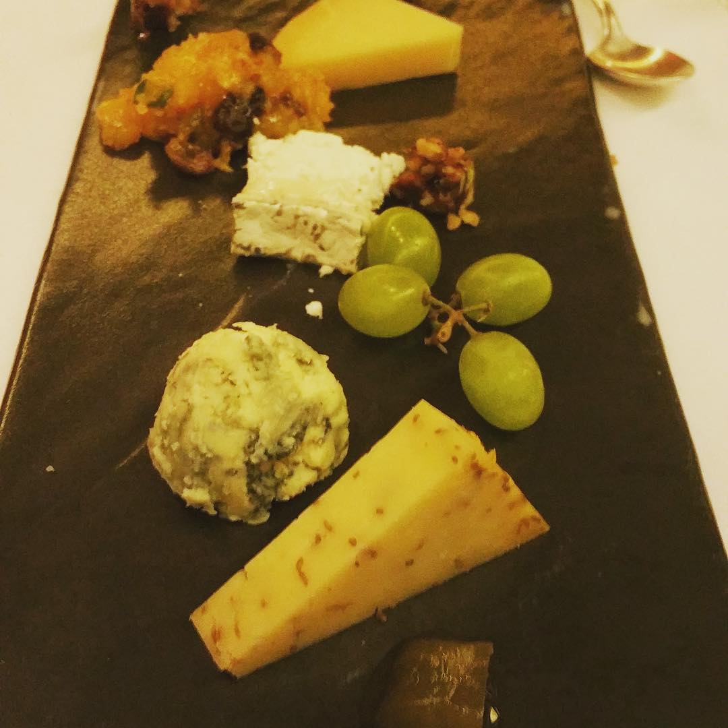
Prompt: How far do you reckon the yellow cheese wedge at (371,543) is from the green grape at (501,380) (inches)? A rough figure will do. Write numbers in words.
Response: two inches

Prompt: Do you think the grape cluster at (472,301) or the yellow cheese wedge at (371,543) is closer to the camera?
Response: the yellow cheese wedge

Prompt: Please give distance of the dark dried fruit at (238,115) from the grape cluster at (472,301). [inches] A rough figure will do. Write numbers in words.
Response: three inches

